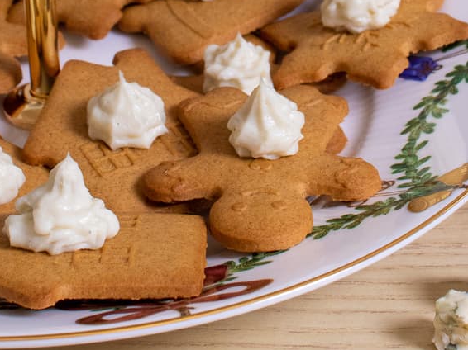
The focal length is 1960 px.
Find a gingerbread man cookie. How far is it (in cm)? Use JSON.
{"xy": [262, 182], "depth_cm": 48.5}
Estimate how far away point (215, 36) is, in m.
0.559
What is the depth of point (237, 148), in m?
0.494
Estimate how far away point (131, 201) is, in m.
0.490
